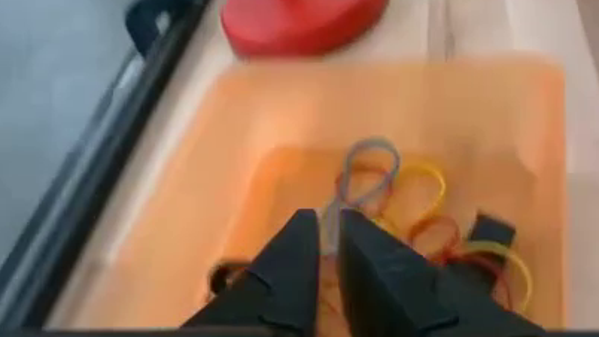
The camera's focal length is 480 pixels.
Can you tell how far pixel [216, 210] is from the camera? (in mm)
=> ~307 mm
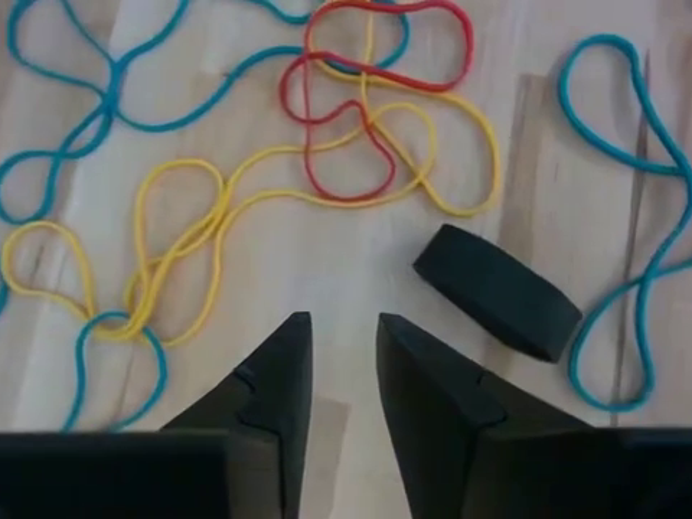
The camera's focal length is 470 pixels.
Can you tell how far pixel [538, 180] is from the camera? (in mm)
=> ~180 mm
